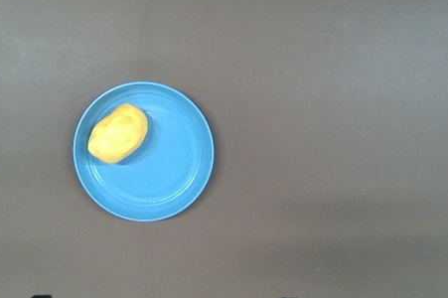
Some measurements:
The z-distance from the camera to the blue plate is five hundred sixty-seven millimetres.
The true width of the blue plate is one hundred ninety-eight millimetres.
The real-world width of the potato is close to sixty millimetres.
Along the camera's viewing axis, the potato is five hundred thirteen millimetres out.
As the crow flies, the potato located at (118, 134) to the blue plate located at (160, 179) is ninety-seven millimetres.
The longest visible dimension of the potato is eighty-seven millimetres.
